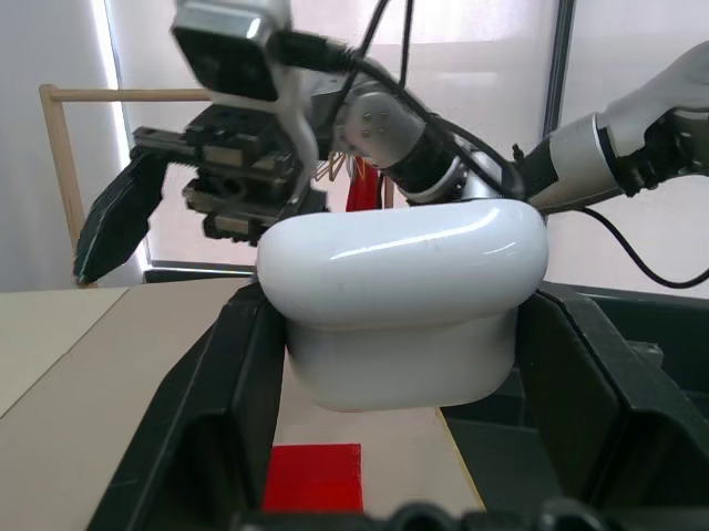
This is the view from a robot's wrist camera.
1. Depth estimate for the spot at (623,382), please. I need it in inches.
2.4 inches
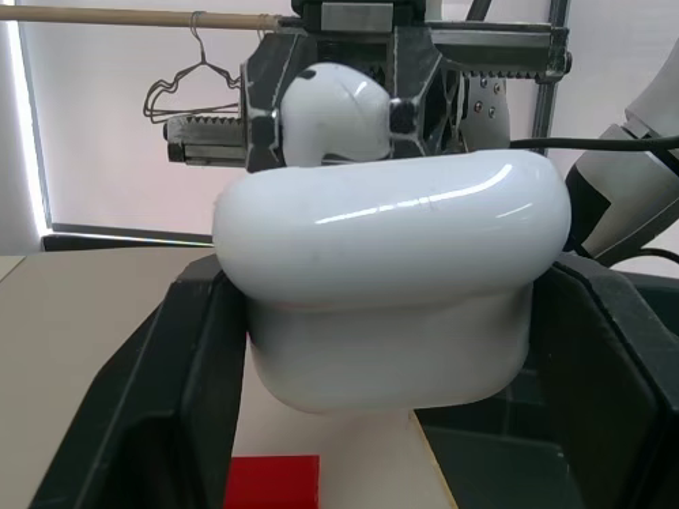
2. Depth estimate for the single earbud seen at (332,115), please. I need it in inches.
4.0 inches
